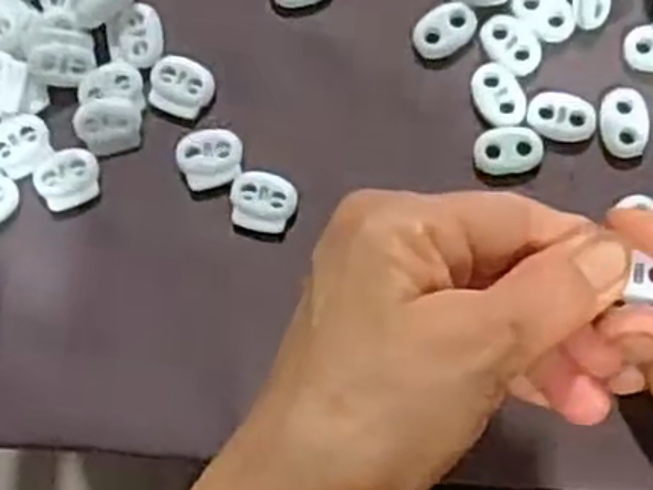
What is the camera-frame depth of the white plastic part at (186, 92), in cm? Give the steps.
Edges: (148, 88), (215, 88)
Actual span across the line of sight ≈ 2.3 cm
Span in pixels = 215 − 148 = 67 px
Focal length ≈ 1000 px
Distance = focal length × actual span / span in pixels = 1000 × 2.3 / 67 = 34.3 cm
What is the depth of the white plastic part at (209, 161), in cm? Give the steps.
Edges: (175, 160), (242, 160)
Actual span across the line of sight ≈ 2.2 cm
Span in pixels = 242 − 175 = 67 px
Distance = focal length × actual span / span in pixels = 1000 × 2.2 / 67 = 32.8 cm
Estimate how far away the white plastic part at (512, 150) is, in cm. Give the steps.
Edges: (473, 153), (544, 153)
Actual span across the line of sight ≈ 2.3 cm
Span in pixels = 544 − 473 = 71 px
Distance = focal length × actual span / span in pixels = 1000 × 2.3 / 71 = 32.4 cm
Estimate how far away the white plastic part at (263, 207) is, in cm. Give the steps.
Edges: (228, 199), (298, 199)
Actual span across the line of sight ≈ 2.3 cm
Span in pixels = 298 − 228 = 70 px
Distance = focal length × actual span / span in pixels = 1000 × 2.3 / 70 = 32.9 cm
